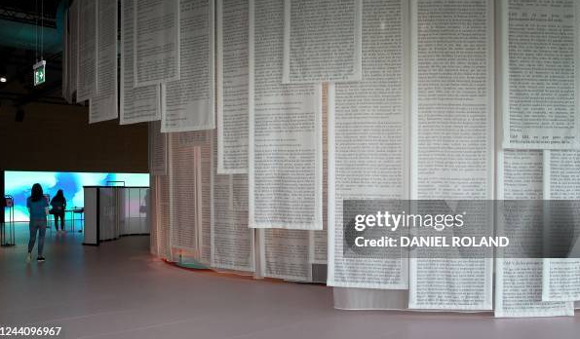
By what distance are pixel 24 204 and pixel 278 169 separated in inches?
802

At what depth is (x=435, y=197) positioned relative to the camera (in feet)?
17.1

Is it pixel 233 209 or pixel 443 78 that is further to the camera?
pixel 233 209

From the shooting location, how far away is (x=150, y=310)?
19.0 feet

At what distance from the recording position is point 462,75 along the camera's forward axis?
5206mm

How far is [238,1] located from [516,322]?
4387mm

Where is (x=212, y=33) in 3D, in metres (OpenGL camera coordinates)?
(-0.87, 1.51, -5.90)

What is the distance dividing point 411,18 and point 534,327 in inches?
124

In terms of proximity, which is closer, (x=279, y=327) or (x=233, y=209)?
(x=279, y=327)

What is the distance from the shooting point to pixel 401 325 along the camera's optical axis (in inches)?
197

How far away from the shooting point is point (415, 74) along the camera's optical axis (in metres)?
5.23

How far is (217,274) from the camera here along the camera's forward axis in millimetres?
8308

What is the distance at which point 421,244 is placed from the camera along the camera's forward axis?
5254mm

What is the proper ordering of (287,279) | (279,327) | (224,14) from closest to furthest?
(279,327), (224,14), (287,279)

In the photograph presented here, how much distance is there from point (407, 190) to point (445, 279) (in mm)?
943

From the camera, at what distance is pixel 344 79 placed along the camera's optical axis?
5.21 meters

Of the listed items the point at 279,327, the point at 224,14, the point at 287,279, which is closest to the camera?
the point at 279,327

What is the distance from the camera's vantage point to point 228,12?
5.94m

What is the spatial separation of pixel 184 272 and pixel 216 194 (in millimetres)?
1601

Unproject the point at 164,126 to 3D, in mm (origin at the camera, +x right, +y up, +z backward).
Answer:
(-1475, 509, -6214)

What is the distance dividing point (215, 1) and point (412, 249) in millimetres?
3779

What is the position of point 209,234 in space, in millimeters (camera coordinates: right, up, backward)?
(-1252, -1003, -8192)

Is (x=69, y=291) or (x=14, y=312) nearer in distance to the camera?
(x=14, y=312)
